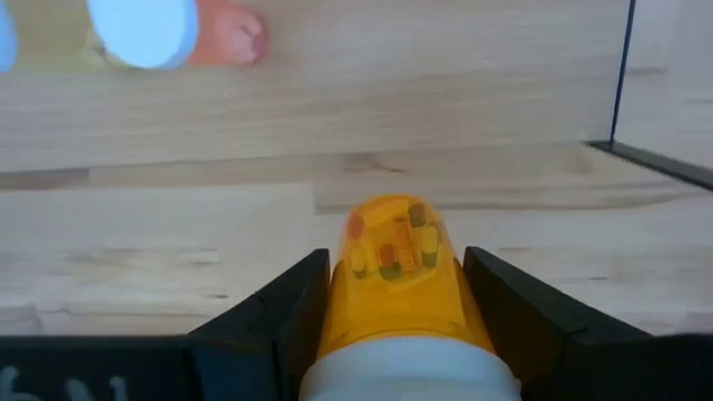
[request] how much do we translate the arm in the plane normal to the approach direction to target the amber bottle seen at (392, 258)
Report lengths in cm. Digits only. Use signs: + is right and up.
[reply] -0.3, 1.4
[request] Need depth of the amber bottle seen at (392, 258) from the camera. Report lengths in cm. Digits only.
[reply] 8.4
